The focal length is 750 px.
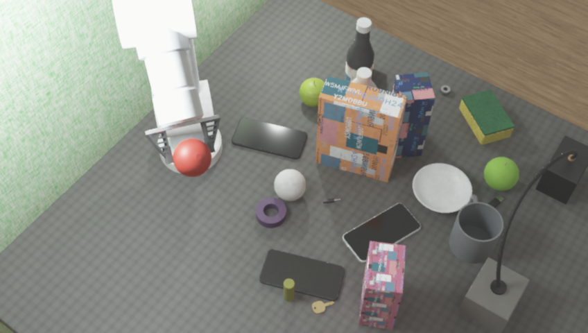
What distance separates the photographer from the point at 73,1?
1.36 m

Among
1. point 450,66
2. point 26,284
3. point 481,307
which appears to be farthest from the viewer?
point 450,66

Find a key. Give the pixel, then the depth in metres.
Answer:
[320,306], 1.433 metres

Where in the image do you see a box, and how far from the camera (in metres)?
[414,112], 1.514 metres

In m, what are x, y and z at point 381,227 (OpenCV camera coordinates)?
(0.180, 0.125, 1.530)

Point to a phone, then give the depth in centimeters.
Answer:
[382,230], 152.6 centimeters

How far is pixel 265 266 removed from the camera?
1.48 m

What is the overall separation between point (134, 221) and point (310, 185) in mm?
376

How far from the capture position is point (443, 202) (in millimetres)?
1570

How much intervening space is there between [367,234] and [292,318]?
236 millimetres

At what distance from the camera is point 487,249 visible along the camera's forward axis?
4.756 feet

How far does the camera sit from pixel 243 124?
1683 millimetres

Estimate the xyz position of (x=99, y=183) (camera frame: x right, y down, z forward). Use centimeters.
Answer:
(-41.7, 3.6, 159.9)

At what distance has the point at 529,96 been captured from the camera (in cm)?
283.2

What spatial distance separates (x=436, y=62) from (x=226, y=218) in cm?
65.7

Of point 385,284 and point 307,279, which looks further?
point 307,279

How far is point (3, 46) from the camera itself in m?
1.27

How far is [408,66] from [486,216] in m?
0.47

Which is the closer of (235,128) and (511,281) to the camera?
(511,281)

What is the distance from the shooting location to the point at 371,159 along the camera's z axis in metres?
1.56

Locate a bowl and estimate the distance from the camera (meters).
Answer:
[442,188], 1.591 meters
